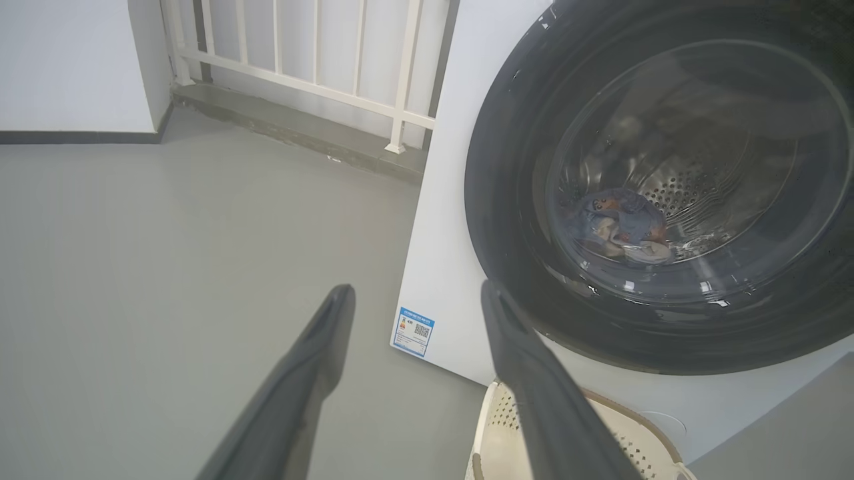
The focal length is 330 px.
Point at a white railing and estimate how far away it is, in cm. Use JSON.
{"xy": [185, 52], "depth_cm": 141.1}
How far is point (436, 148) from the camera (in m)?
0.42
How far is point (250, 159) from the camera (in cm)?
126.4
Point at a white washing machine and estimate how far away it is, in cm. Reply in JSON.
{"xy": [674, 102], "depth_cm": 34.4}
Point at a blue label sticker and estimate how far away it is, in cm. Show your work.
Location: (413, 329)
Opposite edges: (395, 327), (430, 337)
Span in the image = √((430 - 395)² + (337 - 327)²) = 36 px
Real span ≈ 6.8 cm
Distance from the camera = focal length × real span / span in the image = 330 × 6.8 / 36 = 62.3 cm
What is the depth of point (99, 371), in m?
0.52
